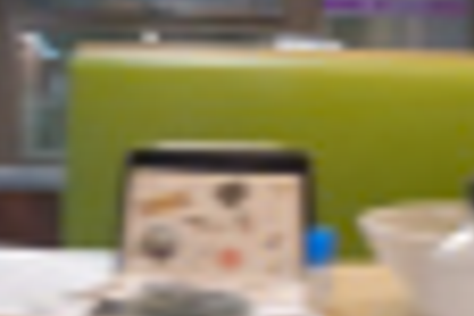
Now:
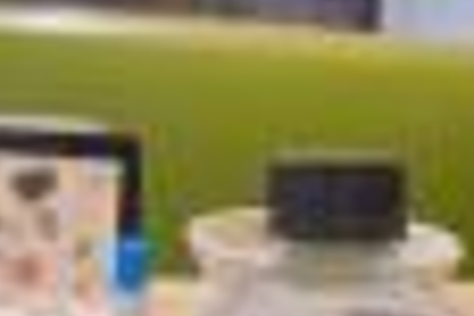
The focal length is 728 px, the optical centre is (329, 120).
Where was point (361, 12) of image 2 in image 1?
[473, 24]
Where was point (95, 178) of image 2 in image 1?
[281, 187]
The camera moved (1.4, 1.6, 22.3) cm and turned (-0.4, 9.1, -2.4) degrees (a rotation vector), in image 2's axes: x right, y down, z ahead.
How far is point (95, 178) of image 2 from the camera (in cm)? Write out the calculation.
In image 1: (281, 187)
Lens distortion: too large to triangulate
Estimated depth ≈ 67.1 cm
